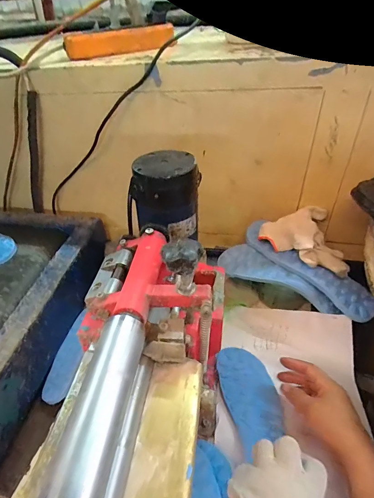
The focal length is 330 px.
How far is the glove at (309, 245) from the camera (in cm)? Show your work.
Edges: (258, 231), (349, 270)
Actual size ≈ 16.8 cm
Size in the image = √((349 − 258)² + (270 − 231)²) = 99 px
Distance = focal length × actual size / size in the image = 330 × 16.8 / 99 = 56.0 cm
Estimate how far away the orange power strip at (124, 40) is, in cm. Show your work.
Edges: (63, 48), (172, 37)
Actual size ≈ 18.7 cm
Size in the image = √((172 − 63)² + (48 − 37)²) = 110 px
Distance = focal length × actual size / size in the image = 330 × 18.7 / 110 = 56.1 cm
